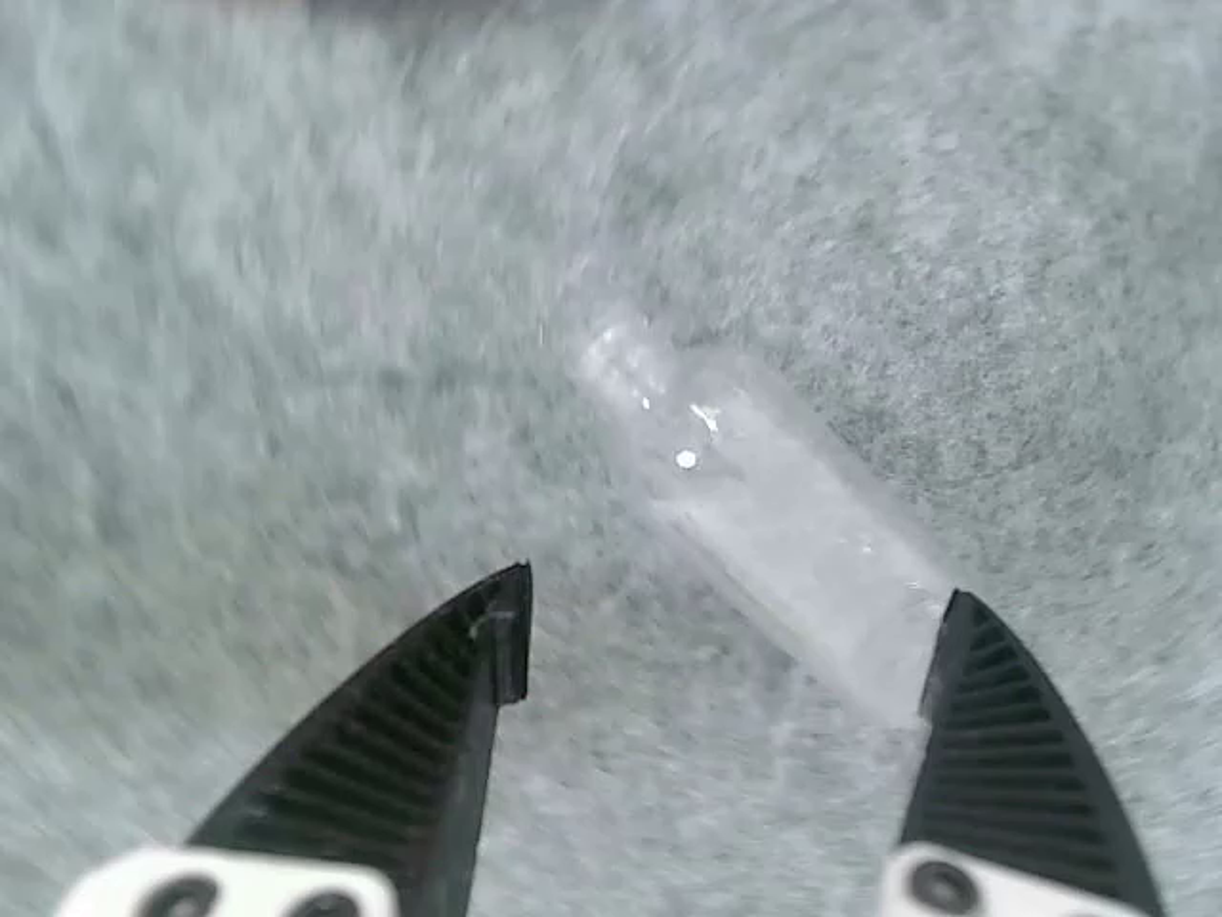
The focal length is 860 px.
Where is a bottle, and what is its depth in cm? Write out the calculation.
Position in the image: (753, 488)
Edges: (707, 574), (840, 442)
Apparent span = √((840 - 707)² + (574 - 442)²) = 187 px
True span ≈ 4.7 cm
Depth = focal length · true span / apparent span = 860 · 4.7 / 187 = 21.6 cm
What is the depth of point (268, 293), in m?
0.186
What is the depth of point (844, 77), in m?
0.181
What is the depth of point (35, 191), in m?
0.175
